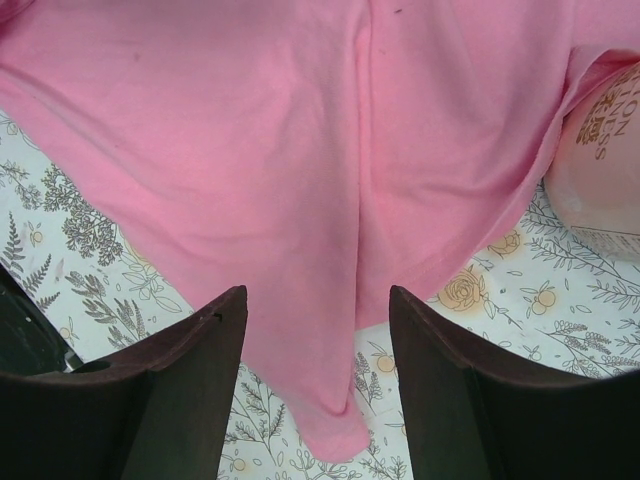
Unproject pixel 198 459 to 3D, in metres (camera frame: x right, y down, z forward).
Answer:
(-0.029, 0.051, 0.092)

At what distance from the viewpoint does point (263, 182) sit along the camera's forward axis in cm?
25.1

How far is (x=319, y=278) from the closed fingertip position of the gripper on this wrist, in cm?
9.0

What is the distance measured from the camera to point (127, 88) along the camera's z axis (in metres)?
0.259

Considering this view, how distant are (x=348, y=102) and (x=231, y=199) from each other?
0.096m

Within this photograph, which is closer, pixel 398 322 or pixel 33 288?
pixel 398 322

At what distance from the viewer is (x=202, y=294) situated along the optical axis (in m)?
0.264

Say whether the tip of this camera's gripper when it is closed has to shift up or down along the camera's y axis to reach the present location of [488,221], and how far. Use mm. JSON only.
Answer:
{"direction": "up", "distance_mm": 32}

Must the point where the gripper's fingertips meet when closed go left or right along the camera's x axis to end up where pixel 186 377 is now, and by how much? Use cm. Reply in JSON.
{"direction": "left", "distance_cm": 2.7}

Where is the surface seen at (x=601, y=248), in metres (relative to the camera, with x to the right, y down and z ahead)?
(0.152, 0.002, 0.210)

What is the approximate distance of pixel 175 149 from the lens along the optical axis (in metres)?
0.258

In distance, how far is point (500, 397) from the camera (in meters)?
0.057

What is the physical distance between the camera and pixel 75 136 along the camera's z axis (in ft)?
0.865

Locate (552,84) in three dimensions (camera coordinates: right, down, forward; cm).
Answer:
(12.3, -8.4, 20.5)

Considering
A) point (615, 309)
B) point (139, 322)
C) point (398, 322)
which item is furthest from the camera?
point (139, 322)

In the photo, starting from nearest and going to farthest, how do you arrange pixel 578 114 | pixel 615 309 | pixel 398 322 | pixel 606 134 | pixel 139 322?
pixel 398 322, pixel 606 134, pixel 578 114, pixel 615 309, pixel 139 322

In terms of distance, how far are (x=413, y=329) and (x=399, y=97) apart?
0.168 meters

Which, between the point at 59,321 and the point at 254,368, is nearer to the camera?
the point at 254,368

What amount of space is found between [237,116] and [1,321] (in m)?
0.240

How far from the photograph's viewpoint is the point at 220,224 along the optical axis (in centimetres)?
25.8

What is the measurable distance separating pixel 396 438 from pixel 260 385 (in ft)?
0.319

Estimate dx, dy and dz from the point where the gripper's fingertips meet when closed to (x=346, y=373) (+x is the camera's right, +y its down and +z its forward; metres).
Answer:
(0.017, 0.059, 0.089)

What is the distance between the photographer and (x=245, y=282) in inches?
10.14

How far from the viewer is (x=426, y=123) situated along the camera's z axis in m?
0.233

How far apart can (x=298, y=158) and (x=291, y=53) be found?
0.064 meters

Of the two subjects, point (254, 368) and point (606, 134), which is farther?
point (254, 368)

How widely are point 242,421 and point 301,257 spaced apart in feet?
0.415
